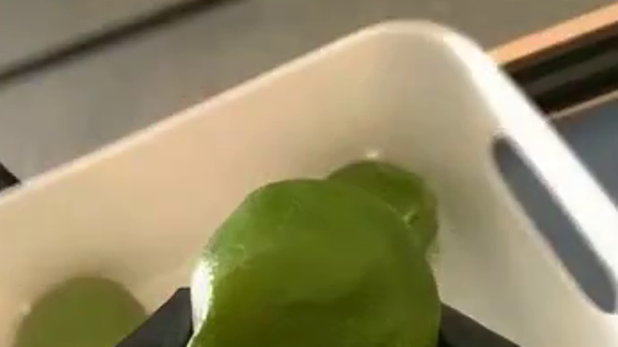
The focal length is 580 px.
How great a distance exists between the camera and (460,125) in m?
0.189

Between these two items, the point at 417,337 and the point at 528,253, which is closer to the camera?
the point at 417,337

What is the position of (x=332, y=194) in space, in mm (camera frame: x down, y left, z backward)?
(3, -3, -90)

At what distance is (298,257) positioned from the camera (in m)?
0.080

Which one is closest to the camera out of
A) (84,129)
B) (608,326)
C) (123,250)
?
(608,326)

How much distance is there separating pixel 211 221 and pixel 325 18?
54.86 inches

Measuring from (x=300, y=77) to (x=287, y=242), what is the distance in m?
0.116

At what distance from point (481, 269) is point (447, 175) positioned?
0.118 ft

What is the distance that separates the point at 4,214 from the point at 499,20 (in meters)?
1.465

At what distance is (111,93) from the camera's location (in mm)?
1486

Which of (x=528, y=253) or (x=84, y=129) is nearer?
(x=528, y=253)

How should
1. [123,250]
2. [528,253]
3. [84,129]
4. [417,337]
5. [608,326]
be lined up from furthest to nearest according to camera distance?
[84,129] → [123,250] → [528,253] → [608,326] → [417,337]

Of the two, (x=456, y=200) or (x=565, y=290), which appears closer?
(x=565, y=290)

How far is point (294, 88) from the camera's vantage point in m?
0.193

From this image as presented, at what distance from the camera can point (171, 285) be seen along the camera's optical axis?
233 millimetres

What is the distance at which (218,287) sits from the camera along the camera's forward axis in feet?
0.258

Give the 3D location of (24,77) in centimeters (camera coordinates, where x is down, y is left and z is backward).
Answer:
(-27.1, 80.0, -156.0)

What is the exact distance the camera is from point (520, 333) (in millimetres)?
197

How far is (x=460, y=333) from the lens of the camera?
0.086m

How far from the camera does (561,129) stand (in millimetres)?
256

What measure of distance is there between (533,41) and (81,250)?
21.0 cm

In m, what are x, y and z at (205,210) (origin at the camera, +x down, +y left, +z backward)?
(0.014, 0.039, -0.214)

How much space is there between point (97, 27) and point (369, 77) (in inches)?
63.28
